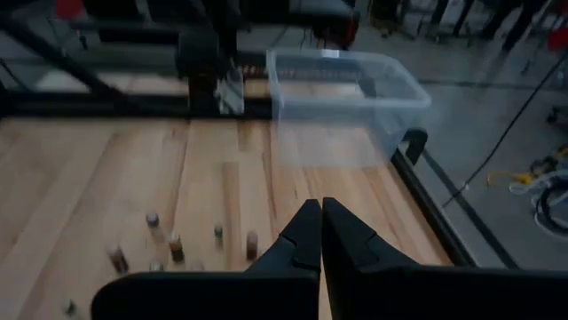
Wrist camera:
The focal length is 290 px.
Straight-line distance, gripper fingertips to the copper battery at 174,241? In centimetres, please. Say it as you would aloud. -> Twenty-six centimetres
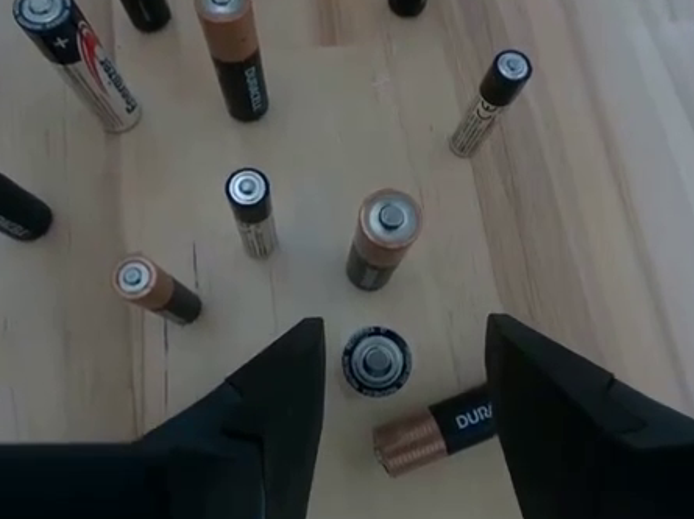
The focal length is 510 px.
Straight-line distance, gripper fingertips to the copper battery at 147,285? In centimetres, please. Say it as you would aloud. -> Five centimetres
